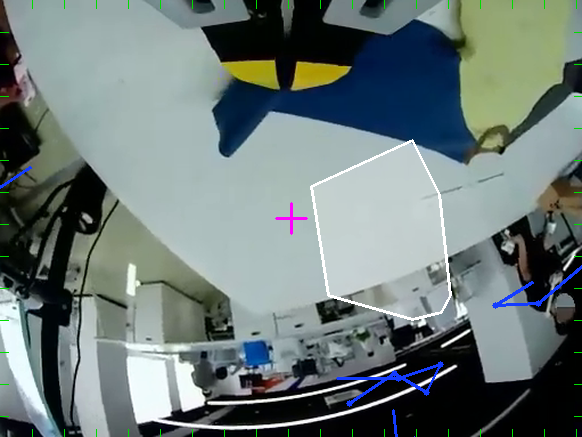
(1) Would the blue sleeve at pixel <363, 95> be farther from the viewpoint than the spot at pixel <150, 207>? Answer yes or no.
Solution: No
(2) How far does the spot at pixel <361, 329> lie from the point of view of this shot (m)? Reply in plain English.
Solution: The spot at pixel <361, 329> sits about 4.65 m away.
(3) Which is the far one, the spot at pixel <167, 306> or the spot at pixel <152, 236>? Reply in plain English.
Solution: The spot at pixel <167, 306> is the more distant one.
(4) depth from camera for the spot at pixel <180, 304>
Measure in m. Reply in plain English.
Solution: Roughly 2.61 m from the viewpoint.
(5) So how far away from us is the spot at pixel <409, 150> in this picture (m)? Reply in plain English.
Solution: Depth: 0.28 m.
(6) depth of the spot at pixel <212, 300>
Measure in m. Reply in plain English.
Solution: 3.30 m, roughly.
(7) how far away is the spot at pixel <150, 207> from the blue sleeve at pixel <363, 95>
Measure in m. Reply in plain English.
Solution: That's roughly 0.28 m.
